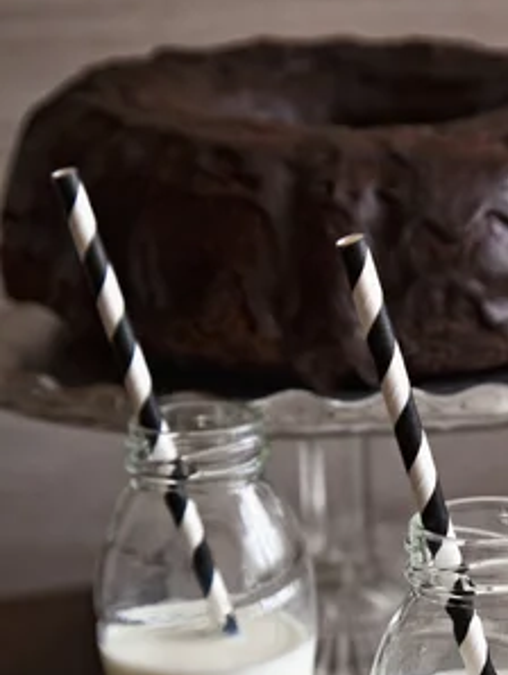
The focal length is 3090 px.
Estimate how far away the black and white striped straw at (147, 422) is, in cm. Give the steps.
Edges: (62, 170), (226, 633)
Real span ≈ 12.5 cm
Apparent span = √((226 - 62)² + (633 - 170)²) = 491 px
Depth = focal length × real span / apparent span = 3090 × 12.5 / 491 = 78.7 cm
